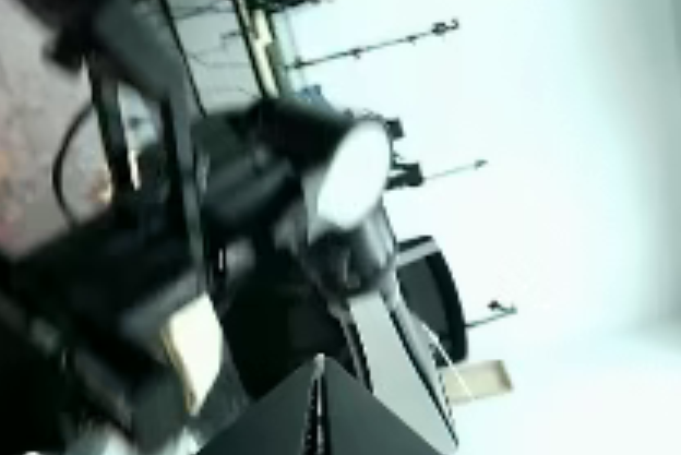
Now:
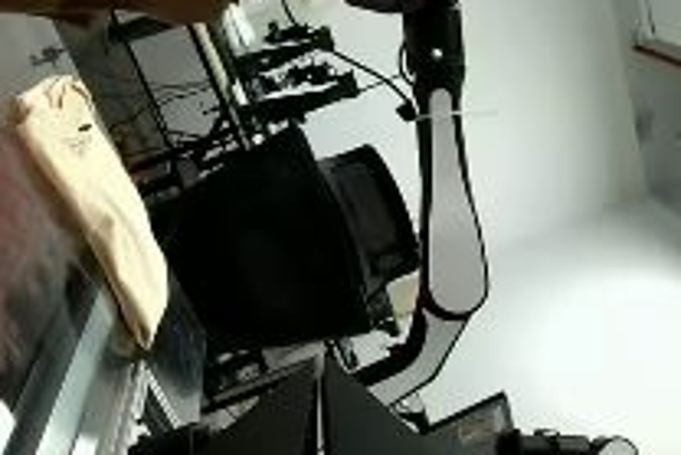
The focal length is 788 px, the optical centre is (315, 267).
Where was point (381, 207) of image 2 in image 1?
[434, 297]
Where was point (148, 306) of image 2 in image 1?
[199, 372]
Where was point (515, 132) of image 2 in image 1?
[576, 232]
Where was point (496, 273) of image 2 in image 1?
[546, 372]
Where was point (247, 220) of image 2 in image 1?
[301, 297]
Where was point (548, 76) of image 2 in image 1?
[613, 180]
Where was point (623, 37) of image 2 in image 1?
out of view
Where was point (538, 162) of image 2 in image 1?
[598, 264]
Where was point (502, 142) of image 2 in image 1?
[562, 241]
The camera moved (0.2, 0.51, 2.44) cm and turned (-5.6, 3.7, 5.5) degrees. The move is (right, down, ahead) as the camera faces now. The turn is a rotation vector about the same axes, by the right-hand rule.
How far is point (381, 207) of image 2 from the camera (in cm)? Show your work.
Same point in image 1: (434, 297)
Lens distortion: small
Without the rotation = (434, 297) rotated by (5.6, -3.7, -5.5) degrees = (381, 211)
Parallax in y = 211 − 207 = 4 px, too small to triangulate
Depth by eye ≈ 176.6 cm
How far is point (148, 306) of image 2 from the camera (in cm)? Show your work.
Same point in image 1: (199, 372)
Lens distortion: small
Without the rotation = (199, 372) rotated by (5.6, -3.7, -5.5) degrees = (155, 308)
Parallax in x = 155 − 148 = 7 px, too small to triangulate
Depth by eye ≈ 100.9 cm
